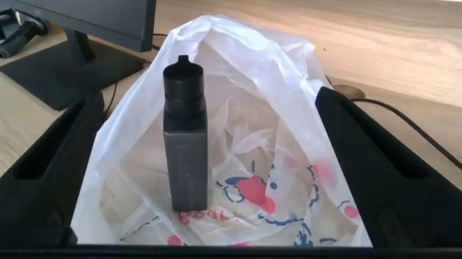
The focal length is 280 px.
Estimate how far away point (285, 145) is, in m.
0.304
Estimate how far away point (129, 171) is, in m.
0.273
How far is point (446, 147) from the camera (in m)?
0.315
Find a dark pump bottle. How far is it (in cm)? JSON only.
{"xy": [185, 141], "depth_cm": 20.6}
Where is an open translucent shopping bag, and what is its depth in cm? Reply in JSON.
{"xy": [261, 82], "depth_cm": 28.4}
